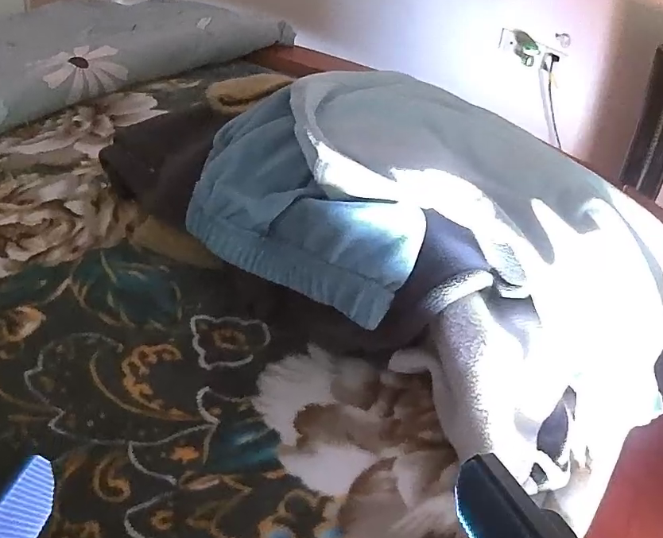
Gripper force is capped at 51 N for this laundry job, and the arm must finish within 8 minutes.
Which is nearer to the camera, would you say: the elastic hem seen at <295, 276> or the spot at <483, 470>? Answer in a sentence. That's the spot at <483, 470>.
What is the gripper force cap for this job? 51 N
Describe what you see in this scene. A pile of clothes in pale blue, grey-green, white and dark colours lies on a bed with a dark floral blanket. A pillow with a daisy-like flower is at the upper left, and a wall outlet with a cord plugged in is behind the bed. Bright light washes out the right side of the pile, and two gripper tips show at the bottom.
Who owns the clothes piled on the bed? The photo can't tell me that.
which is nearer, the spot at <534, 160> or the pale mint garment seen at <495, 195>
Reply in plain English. The pale mint garment seen at <495, 195>, by the look of it.
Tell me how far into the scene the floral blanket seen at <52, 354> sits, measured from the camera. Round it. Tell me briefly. Looks like 0.27 metres.
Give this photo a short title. Sunlit clothes pile on a bed
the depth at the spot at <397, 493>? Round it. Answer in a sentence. It's about 0.24 metres away.
